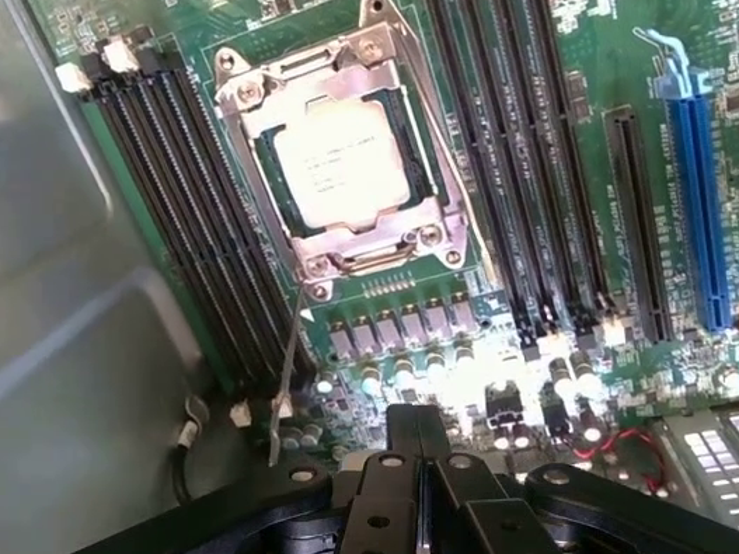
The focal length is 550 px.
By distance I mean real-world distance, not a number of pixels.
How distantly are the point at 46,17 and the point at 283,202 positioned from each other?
107 millimetres

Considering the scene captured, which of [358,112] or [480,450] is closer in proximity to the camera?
[358,112]

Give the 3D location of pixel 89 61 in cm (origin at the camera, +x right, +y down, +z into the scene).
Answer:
(-9.4, -7.2, 18.1)

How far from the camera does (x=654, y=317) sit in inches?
8.05

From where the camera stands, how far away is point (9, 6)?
18.8 centimetres

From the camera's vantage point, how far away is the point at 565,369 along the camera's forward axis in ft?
0.75

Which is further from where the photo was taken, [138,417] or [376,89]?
[138,417]

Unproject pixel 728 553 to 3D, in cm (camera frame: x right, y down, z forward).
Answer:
(5.1, 3.9, 7.8)

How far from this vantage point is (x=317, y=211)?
0.20 metres

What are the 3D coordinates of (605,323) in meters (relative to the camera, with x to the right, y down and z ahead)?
(0.086, 0.017, 0.201)

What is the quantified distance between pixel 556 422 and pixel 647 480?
40 mm

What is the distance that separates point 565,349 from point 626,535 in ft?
0.40

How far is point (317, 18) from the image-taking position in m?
0.18

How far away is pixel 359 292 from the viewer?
0.23 metres

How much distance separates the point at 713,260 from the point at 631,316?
1.40 inches

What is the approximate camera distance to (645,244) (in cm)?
19.5

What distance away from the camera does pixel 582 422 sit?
0.769 feet

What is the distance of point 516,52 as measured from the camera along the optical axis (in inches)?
7.00

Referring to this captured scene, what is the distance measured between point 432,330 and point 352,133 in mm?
85

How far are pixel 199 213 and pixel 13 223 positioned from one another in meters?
0.07

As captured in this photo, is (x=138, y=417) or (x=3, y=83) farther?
(x=138, y=417)

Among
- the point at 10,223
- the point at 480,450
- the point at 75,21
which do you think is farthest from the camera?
the point at 480,450

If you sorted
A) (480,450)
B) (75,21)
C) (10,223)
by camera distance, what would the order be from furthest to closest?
(480,450)
(75,21)
(10,223)
